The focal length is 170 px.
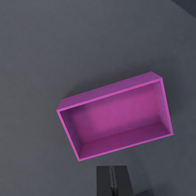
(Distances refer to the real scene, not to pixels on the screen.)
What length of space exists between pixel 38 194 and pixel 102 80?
248 mm

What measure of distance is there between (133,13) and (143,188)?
0.30m

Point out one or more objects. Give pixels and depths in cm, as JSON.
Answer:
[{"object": "tray", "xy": [116, 116], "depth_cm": 27.3}]

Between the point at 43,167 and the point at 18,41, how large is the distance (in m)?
0.21

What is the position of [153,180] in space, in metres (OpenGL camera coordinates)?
(0.103, -0.152, -0.321)

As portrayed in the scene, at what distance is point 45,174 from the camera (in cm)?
31.1

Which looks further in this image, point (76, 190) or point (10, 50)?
point (76, 190)

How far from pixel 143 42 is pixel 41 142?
0.733 feet

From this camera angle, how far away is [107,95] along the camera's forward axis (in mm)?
221

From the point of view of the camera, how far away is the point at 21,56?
0.797 ft

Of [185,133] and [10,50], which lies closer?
[10,50]

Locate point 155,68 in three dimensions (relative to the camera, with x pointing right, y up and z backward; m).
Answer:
(0.083, 0.044, -0.253)

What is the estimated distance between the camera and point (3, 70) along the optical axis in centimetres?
24.9

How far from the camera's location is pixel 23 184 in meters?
0.32

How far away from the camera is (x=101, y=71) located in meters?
0.25

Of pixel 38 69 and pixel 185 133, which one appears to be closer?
pixel 38 69

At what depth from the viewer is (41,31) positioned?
23.3 centimetres

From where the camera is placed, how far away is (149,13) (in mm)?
229
